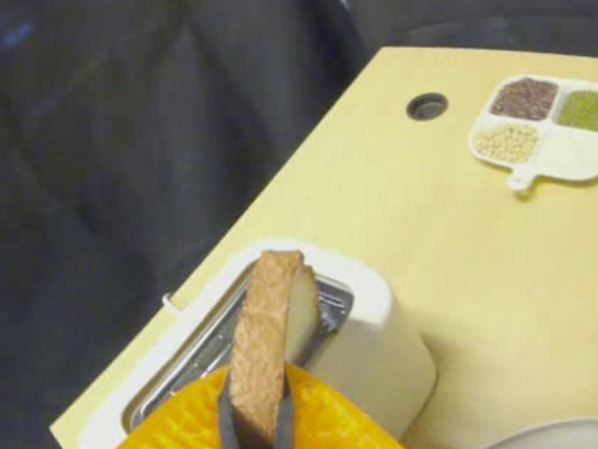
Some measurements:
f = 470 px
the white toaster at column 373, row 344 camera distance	21.9 centimeters
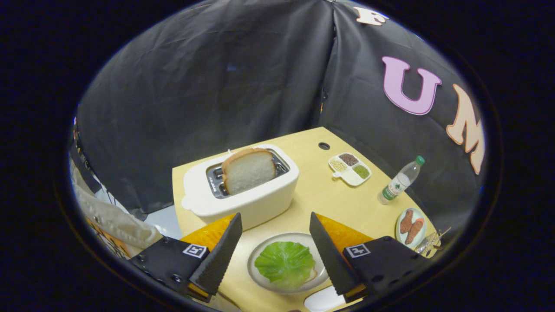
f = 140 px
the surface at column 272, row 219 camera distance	34.9 centimeters
